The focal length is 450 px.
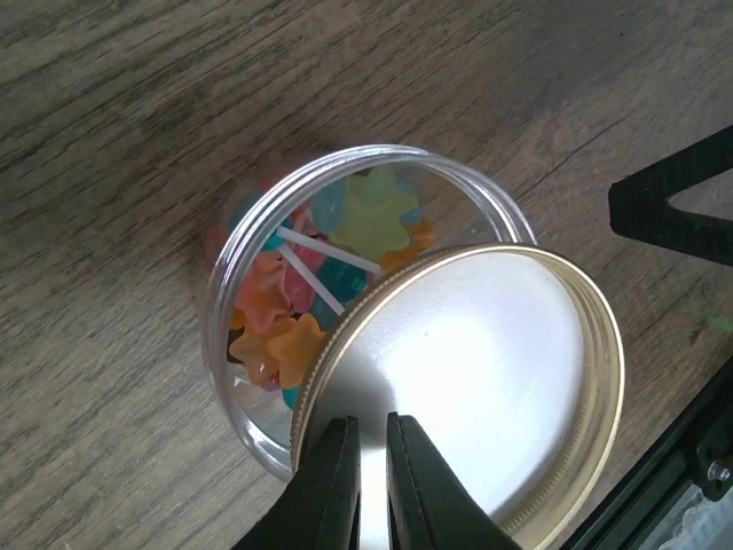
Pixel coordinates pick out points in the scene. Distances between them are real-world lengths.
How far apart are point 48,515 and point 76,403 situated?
0.119 feet

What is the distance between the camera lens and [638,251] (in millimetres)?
228

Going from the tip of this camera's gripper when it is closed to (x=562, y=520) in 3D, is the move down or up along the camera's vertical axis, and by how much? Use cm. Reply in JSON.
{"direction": "down", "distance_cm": 2.5}

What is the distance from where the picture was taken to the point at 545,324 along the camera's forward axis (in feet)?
0.343

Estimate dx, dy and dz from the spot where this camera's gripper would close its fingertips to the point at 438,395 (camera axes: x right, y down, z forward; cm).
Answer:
(1.4, -0.9, 0.5)

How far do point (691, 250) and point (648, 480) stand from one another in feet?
0.745

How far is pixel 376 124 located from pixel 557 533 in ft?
0.430

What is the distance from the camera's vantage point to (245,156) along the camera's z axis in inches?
5.40

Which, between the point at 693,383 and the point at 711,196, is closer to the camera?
the point at 711,196

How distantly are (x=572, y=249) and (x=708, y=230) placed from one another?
0.290ft

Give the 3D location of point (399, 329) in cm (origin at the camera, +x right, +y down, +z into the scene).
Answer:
(0.6, 1.0, 9.2)

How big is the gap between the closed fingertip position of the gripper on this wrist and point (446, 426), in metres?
0.019

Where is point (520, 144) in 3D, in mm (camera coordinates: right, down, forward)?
(60, -54, 181)

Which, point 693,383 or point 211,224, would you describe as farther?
point 693,383

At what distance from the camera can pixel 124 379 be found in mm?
136

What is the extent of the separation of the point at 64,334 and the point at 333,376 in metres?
0.090

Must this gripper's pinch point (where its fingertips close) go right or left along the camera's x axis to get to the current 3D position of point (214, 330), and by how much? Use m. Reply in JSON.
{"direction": "left", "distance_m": 0.038}

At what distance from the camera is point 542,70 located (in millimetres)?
177

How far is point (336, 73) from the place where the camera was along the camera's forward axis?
143 mm

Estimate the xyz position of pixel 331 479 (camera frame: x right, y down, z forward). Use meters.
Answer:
(-0.006, 0.029, 0.065)

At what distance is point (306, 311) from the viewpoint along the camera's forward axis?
0.419 feet

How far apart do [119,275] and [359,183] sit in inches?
2.94

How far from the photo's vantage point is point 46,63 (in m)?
0.112

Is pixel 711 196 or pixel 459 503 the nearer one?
pixel 459 503

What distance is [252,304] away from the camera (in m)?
0.121

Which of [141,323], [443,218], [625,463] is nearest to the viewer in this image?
[141,323]

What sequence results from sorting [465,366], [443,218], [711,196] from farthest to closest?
[711,196]
[443,218]
[465,366]
